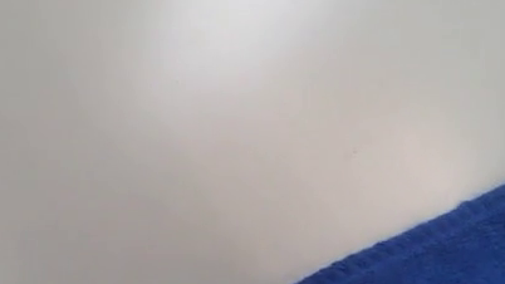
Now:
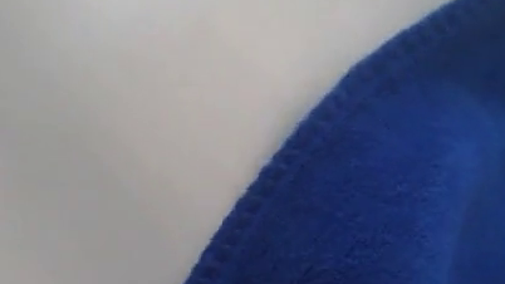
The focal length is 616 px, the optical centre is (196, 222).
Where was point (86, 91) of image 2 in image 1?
[238, 208]
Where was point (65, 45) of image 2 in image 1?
[221, 164]
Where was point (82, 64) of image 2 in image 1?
[235, 183]
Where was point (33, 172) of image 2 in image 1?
out of view
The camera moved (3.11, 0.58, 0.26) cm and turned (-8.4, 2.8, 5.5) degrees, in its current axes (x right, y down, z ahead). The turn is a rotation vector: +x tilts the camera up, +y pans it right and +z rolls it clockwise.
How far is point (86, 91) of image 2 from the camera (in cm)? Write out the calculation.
Same point in image 1: (238, 208)
Lens distortion: small
Without the rotation = (238, 208) rotated by (8.4, -2.8, -5.5) degrees = (202, 114)
Shift in x = 202 - 86 = 116 px
Pixels from centre = 202 - 196 = 6 px
Depth = (focal length * move right - pixels from centre * move ahead) / shift = (616 * 3.11 - 6 * 0.26) / 116 = (1915.76 - 1.56) / 116 = 1914.2 / 116 = 16.5 cm
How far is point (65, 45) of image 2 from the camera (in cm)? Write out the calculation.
Same point in image 1: (221, 164)
Lens distortion: small
Without the rotation = (221, 164) rotated by (8.4, -2.8, -5.5) degrees = (181, 70)
Shift in x = 181 - 65 = 116 px
Pixels from centre = 181 - 196 = -15 px
Depth = (focal length * move right - pixels from centre * move ahead) / shift = (616 * 3.11 - (-15) * 0.26) / 116 = (1915.76 - (-3.9)) / 116 = 1919.66 / 116 = 16.5 cm
